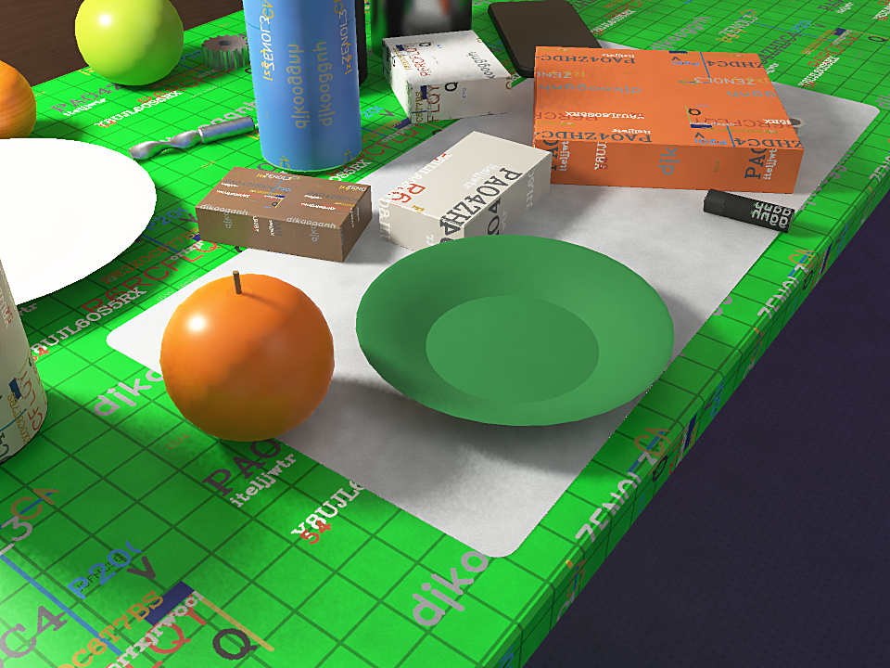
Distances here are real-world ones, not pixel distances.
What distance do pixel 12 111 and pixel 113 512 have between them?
336 millimetres

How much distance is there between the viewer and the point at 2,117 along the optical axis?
596 mm

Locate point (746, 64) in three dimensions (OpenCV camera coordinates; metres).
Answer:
(0.214, -0.191, 0.673)

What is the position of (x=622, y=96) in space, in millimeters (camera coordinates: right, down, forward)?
(118, -158, 629)

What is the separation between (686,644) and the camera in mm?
1202

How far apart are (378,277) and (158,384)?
0.118 m

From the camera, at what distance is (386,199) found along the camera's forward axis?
52.7 centimetres

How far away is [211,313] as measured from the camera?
377 millimetres

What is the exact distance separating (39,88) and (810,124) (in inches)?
22.25

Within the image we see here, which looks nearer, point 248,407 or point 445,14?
point 248,407

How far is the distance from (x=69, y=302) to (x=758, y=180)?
0.407 meters

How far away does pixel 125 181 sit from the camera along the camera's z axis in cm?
56.4

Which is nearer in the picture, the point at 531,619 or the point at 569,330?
the point at 531,619

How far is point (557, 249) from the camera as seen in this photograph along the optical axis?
0.501 m

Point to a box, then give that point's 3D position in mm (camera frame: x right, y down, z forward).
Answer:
(286, 213), at (-87, -66, 521)

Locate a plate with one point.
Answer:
[514, 329]

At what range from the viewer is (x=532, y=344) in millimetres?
461

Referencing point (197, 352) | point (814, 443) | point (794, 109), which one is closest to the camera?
point (197, 352)

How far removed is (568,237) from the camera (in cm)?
54.6
